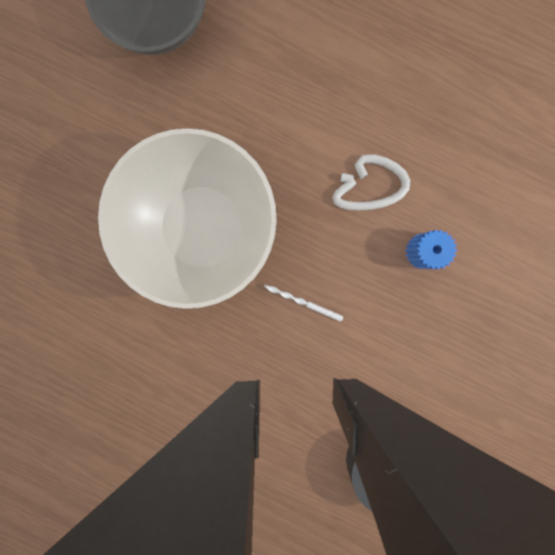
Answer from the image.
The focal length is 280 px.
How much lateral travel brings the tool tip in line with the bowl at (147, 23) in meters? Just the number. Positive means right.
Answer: -0.097
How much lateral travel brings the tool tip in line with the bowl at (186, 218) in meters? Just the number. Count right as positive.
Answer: -0.069
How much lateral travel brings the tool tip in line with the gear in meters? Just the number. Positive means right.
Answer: 0.103
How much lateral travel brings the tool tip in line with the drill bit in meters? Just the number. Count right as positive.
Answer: 0.023
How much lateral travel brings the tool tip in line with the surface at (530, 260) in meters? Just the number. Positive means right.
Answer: 0.196
